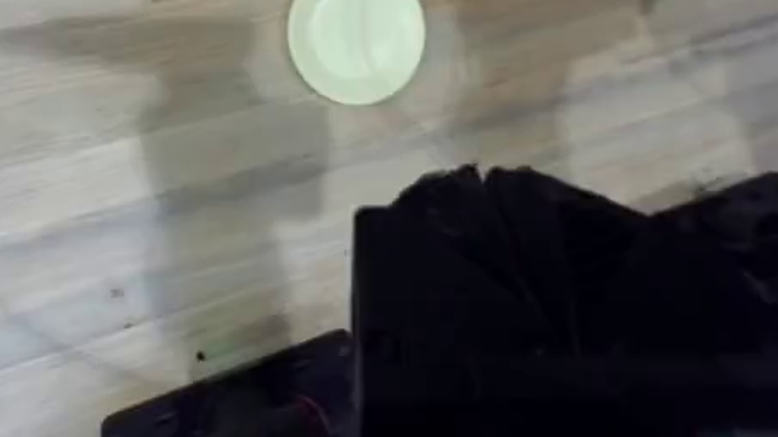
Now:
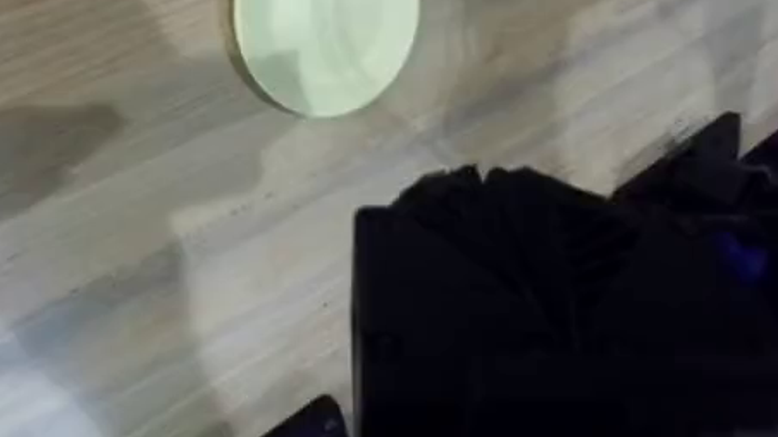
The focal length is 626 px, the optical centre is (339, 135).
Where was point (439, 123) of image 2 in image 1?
[445, 127]
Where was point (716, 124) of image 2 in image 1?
[757, 181]
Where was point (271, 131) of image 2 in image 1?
[310, 110]
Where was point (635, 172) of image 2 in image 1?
[658, 209]
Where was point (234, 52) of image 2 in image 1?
[287, 54]
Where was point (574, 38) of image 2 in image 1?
[575, 79]
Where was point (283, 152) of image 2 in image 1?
[318, 126]
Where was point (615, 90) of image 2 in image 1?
[625, 129]
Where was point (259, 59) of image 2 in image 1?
[303, 60]
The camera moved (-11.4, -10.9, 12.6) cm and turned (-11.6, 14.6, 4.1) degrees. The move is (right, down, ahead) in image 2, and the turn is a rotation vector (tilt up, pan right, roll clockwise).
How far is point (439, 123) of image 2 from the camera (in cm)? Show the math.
In image 1: (445, 127)
Lens distortion: small
Corrected for the turn = (445, 127) rotated by (11.6, -14.6, -4.1) degrees = (279, -4)
Parallax in x = 279 − 439 = -160 px
Pixels from centre = 279 − 339 = -60 px
Depth = (focal length × move right − pixels from centre × move ahead) / parallax = (626 × (-11.4) − (-60) × 12.6) / (-160) = (-7136.4 − (-756)) / (-160) = -6380.4 / (-160) = 39.9 cm
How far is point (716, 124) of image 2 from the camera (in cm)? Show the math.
In image 1: (757, 181)
Lens distortion: small
Corrected for the turn = (757, 181) rotated by (11.6, -14.6, -4.1) degrees = (556, 34)
Parallax in x = 556 − 716 = -160 px
Pixels from centre = 556 − 339 = 217 px
Depth = (focal length × move right − pixels from centre × move ahead) / parallax = (626 × (-11.4) − 217 × 12.6) / (-160) = (-7136.4 − 2734.2) / (-160) = -9870.6 / (-160) = 61.7 cm
